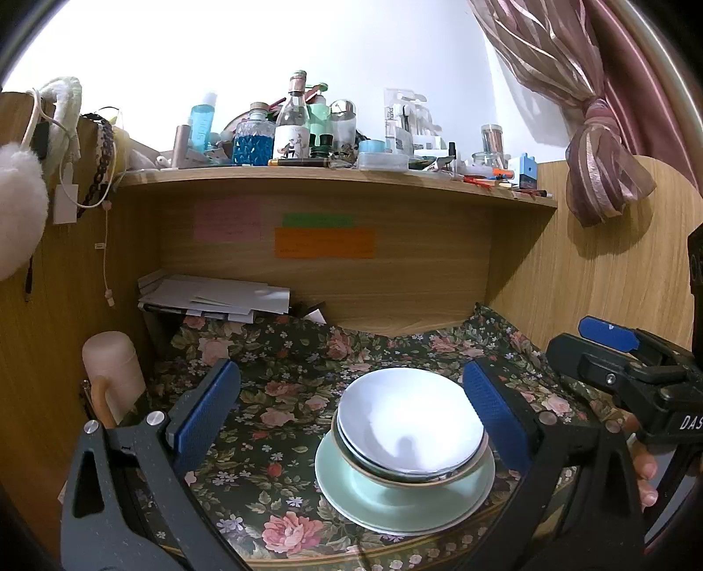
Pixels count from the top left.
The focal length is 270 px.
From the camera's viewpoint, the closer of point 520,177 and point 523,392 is point 523,392.
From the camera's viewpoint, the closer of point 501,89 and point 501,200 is point 501,200.
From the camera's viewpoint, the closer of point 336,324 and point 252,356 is point 252,356.
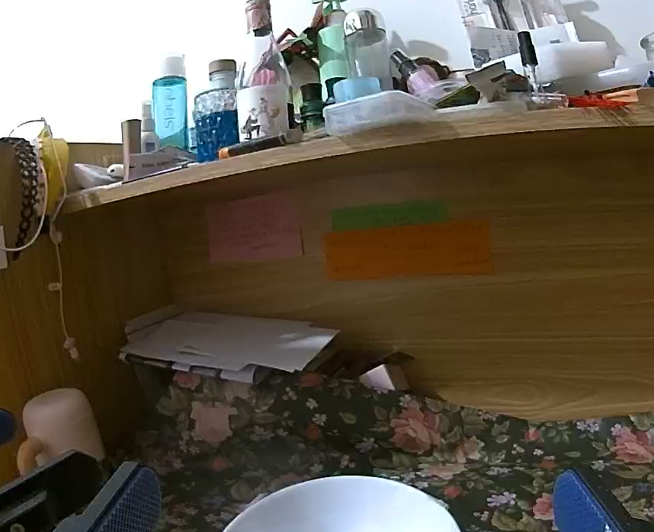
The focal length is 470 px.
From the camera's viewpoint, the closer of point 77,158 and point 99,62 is point 77,158.
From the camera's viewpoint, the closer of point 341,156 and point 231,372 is point 341,156.
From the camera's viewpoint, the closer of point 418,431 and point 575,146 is point 575,146.
